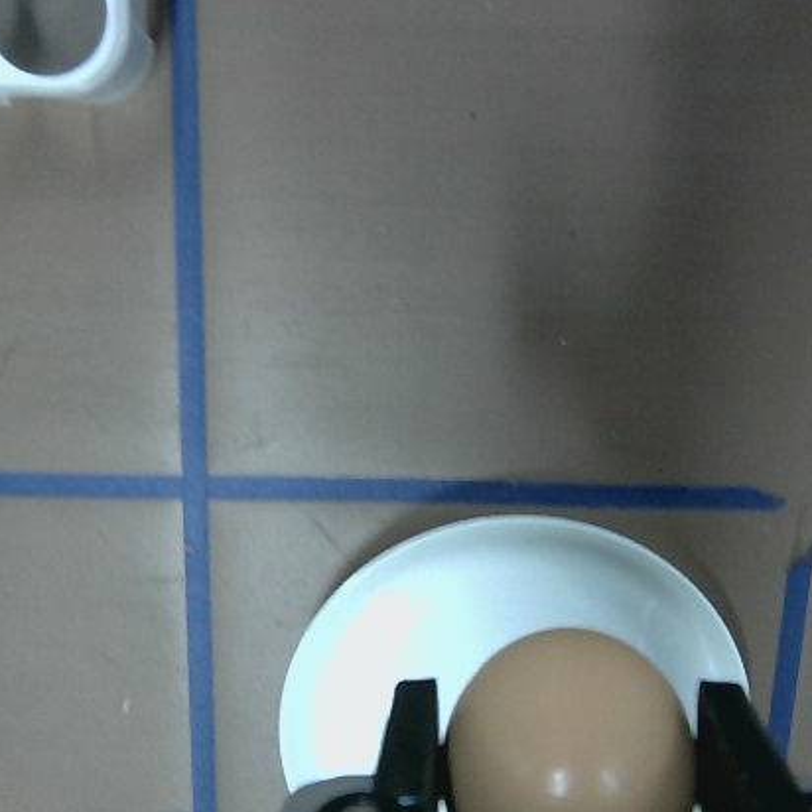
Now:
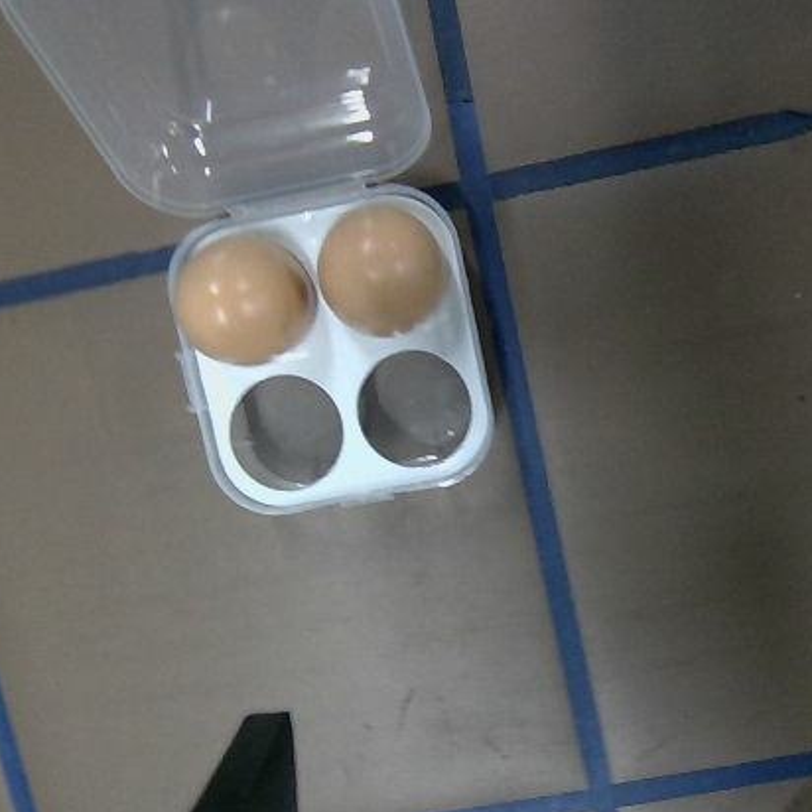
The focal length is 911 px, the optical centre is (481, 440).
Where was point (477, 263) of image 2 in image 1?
out of view
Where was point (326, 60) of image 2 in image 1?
out of view
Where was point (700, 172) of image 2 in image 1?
out of view
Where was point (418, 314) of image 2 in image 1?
out of view
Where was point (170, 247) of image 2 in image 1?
out of view
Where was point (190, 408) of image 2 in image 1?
out of view
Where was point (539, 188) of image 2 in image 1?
out of view
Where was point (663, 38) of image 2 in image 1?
out of view
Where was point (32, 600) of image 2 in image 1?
out of view
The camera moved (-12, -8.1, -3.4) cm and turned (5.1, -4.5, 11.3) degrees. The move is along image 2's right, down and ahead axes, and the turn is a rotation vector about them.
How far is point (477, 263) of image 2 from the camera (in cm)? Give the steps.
Match in image 1: out of view, so can't triangulate
Estimated depth ≈ 33.5 cm
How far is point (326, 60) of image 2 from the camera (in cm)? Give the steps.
Match in image 1: out of view, so can't triangulate
Estimated depth ≈ 32.7 cm
